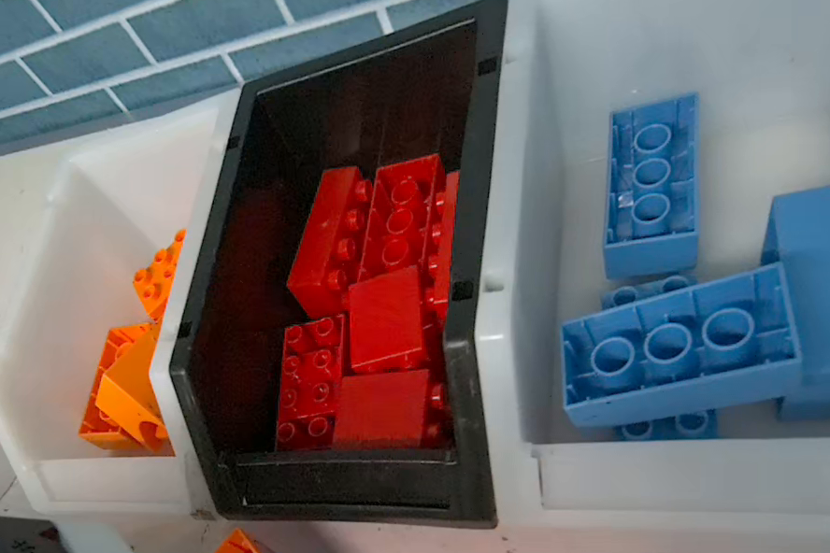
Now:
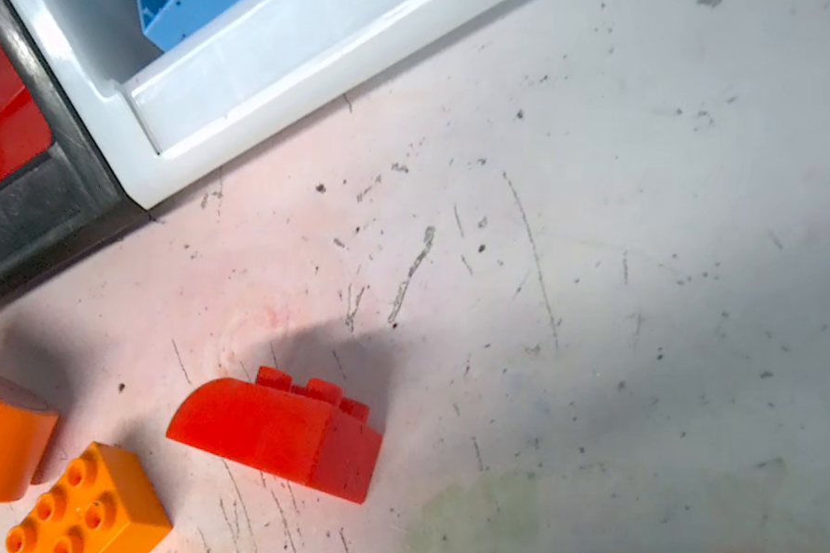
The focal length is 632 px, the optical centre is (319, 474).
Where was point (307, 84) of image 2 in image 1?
[706, 515]
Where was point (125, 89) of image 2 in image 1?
[541, 452]
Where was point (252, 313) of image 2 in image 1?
out of view
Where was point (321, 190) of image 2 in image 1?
out of view
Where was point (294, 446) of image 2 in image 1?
out of view
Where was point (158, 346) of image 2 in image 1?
out of view
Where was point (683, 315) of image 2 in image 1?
out of view
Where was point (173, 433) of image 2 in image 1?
out of view
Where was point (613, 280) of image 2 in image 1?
out of view
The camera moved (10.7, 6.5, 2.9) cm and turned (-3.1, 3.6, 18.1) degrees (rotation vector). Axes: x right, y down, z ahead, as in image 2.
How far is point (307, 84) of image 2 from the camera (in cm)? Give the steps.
Same point in image 1: (706, 515)
Lens distortion: small, but non-square pixels can throw off triangulation
Depth by eye ≈ 17.3 cm
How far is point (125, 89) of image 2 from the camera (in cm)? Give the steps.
Same point in image 1: (541, 452)
Lens distortion: small, but non-square pixels can throw off triangulation
Depth by eye ≈ 18.1 cm
